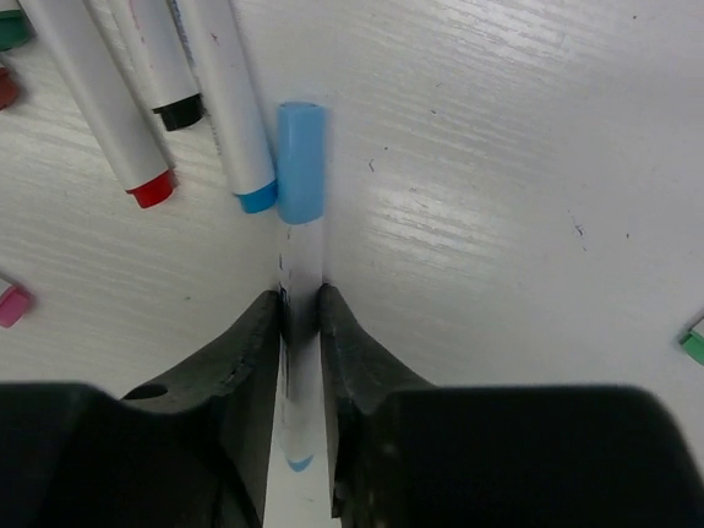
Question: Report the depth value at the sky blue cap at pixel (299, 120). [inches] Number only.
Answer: 4.8

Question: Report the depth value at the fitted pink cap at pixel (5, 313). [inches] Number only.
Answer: 5.6

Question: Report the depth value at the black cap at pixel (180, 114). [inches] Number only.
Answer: 4.8

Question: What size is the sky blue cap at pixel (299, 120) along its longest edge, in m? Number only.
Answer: 0.032

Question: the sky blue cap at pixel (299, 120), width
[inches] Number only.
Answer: 0.5

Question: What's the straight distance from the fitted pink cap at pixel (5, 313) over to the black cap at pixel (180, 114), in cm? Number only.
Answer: 8.1

